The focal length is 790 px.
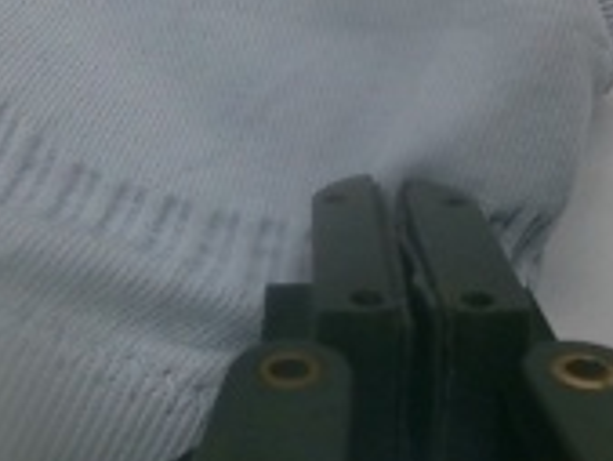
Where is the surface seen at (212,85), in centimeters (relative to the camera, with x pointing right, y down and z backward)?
(-1.6, -2.5, -13.3)

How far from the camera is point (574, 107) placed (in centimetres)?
10.9

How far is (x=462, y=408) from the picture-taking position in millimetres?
76

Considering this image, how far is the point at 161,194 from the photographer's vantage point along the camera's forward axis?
0.120 m

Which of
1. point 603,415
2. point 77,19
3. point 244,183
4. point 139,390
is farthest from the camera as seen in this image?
point 77,19

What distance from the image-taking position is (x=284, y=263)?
0.109m

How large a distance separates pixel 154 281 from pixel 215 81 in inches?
1.62

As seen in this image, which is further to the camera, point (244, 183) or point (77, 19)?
point (77, 19)

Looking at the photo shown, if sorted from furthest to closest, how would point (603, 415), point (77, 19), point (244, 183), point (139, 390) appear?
point (77, 19), point (244, 183), point (139, 390), point (603, 415)

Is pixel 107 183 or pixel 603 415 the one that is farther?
pixel 107 183

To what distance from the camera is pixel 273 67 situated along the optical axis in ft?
0.436

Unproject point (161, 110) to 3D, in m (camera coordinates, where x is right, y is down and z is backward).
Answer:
(-0.024, -0.020, -0.131)

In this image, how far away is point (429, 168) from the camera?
0.106m

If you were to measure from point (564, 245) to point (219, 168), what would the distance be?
0.053 metres

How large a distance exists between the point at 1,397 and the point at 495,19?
0.085 meters

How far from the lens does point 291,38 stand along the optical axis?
0.445 ft

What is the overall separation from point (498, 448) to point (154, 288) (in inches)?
2.05

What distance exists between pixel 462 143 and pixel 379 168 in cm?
1.3

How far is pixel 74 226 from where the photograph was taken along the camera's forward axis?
11.6 cm

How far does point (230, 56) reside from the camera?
0.136 m

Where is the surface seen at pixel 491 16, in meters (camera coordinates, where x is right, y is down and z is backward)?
(0.028, -0.032, -0.116)

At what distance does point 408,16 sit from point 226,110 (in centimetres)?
3.4

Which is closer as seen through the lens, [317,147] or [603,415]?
[603,415]
